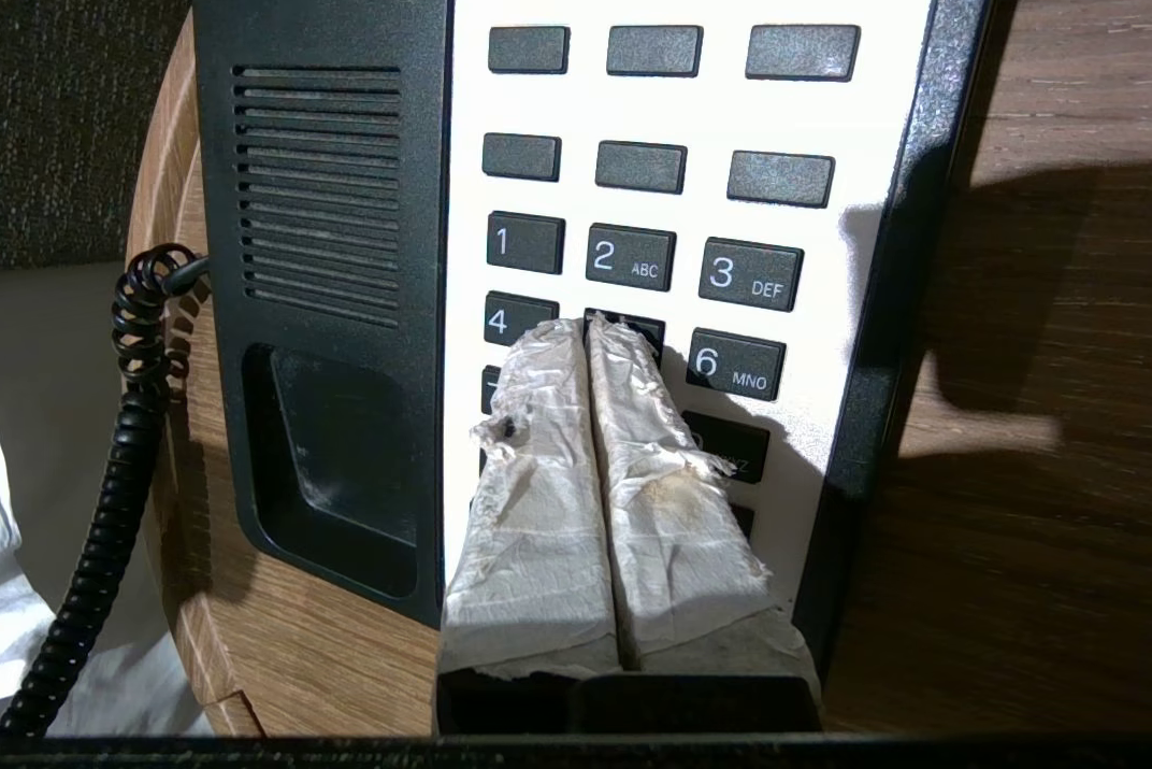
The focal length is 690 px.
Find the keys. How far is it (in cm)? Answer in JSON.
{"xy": [644, 258], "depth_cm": 11.6}
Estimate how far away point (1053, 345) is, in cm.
11.3
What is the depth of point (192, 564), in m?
0.239
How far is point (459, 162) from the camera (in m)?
0.130
